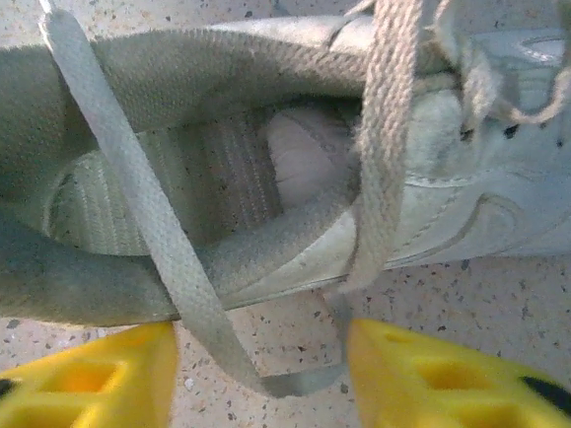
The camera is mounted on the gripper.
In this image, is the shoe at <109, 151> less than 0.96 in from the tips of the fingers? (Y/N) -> N
